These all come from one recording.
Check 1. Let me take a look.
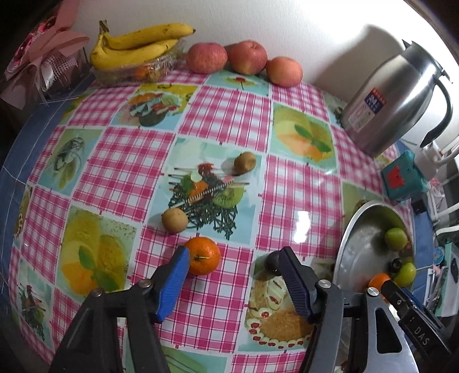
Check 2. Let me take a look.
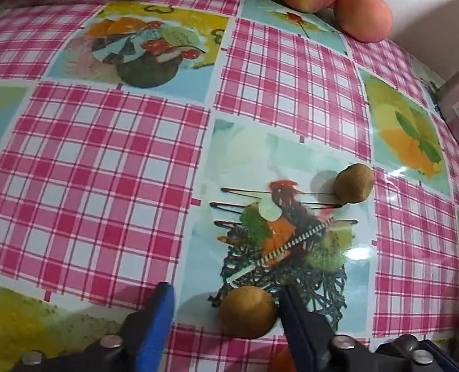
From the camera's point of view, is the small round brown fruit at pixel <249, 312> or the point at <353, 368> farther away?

the small round brown fruit at pixel <249, 312>

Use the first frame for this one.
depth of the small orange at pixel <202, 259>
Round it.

about 15 cm

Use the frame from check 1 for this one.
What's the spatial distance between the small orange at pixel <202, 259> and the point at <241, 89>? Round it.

about 29 cm

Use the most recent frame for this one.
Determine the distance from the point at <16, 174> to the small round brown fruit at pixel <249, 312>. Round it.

about 15 cm

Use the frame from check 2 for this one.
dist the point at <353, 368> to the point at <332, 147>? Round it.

about 16 cm

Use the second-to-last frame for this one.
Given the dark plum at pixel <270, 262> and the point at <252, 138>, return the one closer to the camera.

the dark plum at pixel <270, 262>

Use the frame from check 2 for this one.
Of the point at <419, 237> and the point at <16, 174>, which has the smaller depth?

the point at <16, 174>

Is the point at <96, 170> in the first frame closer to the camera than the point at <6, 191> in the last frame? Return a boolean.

false

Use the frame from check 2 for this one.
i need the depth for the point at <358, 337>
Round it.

about 14 cm

